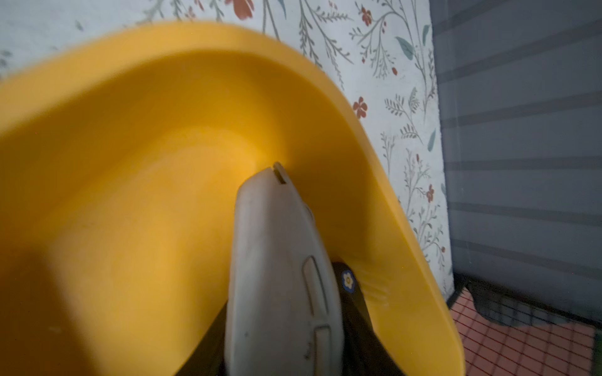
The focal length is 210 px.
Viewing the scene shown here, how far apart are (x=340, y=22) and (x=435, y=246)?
10.09 inches

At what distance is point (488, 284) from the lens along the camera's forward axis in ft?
0.943

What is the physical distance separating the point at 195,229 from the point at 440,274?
1.010 feet

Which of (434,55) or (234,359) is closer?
(234,359)

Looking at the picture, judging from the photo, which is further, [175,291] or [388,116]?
[388,116]

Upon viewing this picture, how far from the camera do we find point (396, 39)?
201mm

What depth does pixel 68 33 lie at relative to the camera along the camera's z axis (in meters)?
0.079

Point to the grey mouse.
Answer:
[277,244]

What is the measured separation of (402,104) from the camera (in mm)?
212

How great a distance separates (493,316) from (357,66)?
34.1cm

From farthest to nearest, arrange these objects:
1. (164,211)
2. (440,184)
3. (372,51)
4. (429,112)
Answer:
(440,184) → (429,112) → (372,51) → (164,211)

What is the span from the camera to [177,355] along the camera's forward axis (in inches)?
3.87

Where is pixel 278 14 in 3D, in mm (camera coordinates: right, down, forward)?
(-8, -98, 130)

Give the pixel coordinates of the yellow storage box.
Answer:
(113, 114)

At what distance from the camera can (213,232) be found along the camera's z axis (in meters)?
0.105

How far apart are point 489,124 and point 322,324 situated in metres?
0.311

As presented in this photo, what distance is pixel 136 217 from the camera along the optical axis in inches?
3.42

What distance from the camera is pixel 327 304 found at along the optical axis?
0.202 feet

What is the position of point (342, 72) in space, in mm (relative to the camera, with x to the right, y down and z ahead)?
(39, -80, 163)
